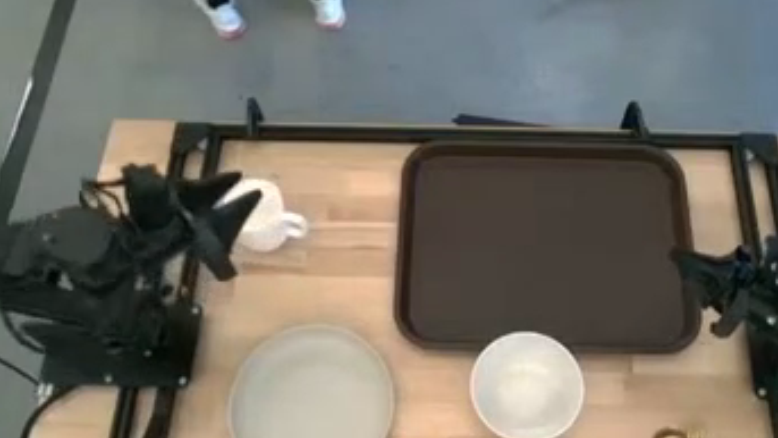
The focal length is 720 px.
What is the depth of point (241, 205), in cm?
80.0
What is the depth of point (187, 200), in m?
0.829
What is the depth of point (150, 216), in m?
0.739
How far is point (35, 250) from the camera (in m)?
0.729
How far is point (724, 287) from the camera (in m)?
0.845
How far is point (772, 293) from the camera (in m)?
0.838
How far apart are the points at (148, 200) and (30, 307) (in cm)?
29.6
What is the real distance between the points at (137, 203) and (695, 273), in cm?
63.5
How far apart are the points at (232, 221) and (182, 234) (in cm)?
5.5
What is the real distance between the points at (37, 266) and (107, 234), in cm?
11.2
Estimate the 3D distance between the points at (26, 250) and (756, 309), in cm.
80.0
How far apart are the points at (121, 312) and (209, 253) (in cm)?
25.9
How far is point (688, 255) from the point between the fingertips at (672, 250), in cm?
2.1
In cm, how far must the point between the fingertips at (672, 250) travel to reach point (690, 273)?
3.6
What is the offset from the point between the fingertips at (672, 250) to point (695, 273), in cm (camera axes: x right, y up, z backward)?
2.2, -2.7, 1.9
